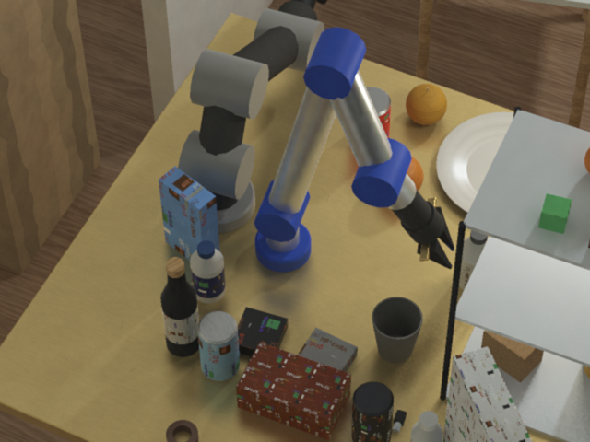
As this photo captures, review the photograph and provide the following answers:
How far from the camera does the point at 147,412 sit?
115.62 inches

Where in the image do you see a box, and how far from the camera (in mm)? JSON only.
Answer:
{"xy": [187, 213], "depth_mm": 3004}

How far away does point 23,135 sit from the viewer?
378.3 cm

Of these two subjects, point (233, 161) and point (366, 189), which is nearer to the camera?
point (366, 189)

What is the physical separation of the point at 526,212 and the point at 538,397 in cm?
48.5

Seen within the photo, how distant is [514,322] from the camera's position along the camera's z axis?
8.994 feet

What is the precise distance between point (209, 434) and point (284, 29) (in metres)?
0.784

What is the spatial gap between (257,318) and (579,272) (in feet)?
1.867

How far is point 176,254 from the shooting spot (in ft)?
10.277

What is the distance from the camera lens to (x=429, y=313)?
3051mm

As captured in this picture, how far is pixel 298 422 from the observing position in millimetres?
2894

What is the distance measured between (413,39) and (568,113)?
0.449 metres

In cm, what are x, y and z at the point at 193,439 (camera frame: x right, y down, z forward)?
(-16.7, 36.0, 288.2)

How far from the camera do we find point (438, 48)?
444.7 centimetres

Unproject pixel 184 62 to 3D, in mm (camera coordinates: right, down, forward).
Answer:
(-259, -374, 4123)

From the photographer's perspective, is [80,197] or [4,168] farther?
[80,197]

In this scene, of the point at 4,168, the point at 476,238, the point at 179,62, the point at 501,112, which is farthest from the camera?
the point at 179,62

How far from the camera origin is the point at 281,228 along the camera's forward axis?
3011 millimetres
